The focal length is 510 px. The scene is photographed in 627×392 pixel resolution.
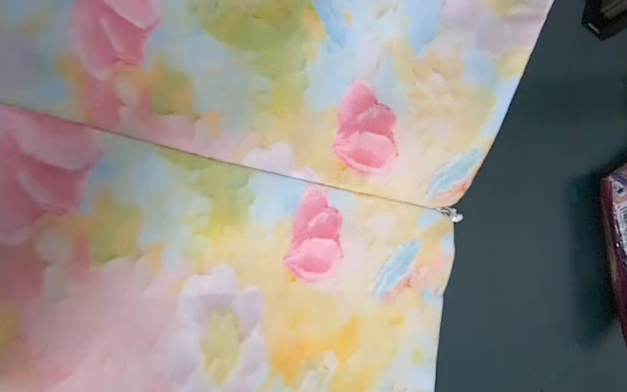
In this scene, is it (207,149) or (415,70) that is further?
(415,70)

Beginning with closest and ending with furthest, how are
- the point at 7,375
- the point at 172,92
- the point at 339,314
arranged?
the point at 7,375
the point at 172,92
the point at 339,314

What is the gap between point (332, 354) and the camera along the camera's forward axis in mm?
213

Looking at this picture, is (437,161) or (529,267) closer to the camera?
(437,161)

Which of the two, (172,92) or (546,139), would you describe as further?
(546,139)

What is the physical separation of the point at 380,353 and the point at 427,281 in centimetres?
4.0

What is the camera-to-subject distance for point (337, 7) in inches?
7.80

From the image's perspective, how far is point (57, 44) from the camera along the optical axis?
14.0cm

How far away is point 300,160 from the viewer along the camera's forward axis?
0.642 feet

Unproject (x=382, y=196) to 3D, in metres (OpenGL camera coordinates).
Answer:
(0.029, 0.001, -0.225)

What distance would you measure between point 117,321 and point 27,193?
0.146ft

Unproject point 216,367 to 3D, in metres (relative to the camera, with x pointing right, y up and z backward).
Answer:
(-0.033, -0.054, -0.179)

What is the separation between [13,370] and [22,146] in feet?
0.189

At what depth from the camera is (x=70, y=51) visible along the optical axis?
5.61 inches

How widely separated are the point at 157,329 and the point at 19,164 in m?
0.063

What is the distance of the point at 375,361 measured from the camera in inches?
9.00

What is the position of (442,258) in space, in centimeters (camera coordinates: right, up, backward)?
(6.2, -2.7, -25.5)

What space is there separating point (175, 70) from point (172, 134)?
0.019 metres

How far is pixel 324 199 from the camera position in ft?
0.675

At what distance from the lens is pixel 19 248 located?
13.9 centimetres

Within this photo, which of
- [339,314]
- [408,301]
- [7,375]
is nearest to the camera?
[7,375]

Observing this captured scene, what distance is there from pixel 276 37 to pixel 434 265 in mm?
130

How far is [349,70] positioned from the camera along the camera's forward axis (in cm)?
20.4
